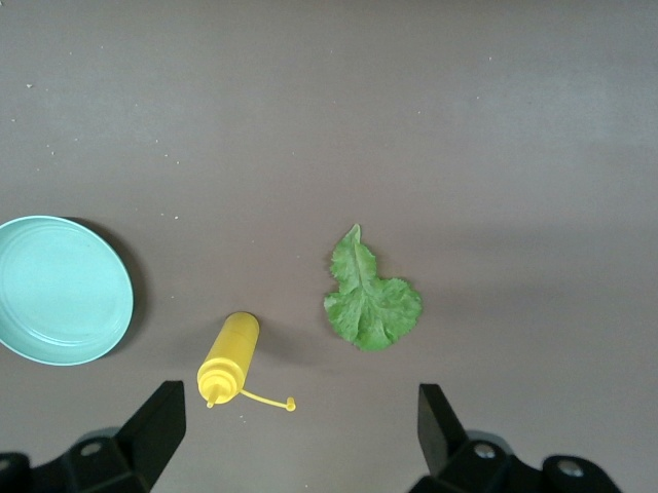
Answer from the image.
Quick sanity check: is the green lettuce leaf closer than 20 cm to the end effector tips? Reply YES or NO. NO
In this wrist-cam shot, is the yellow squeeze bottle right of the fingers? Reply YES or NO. NO
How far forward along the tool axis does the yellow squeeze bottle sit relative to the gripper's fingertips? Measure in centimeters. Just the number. 20.5
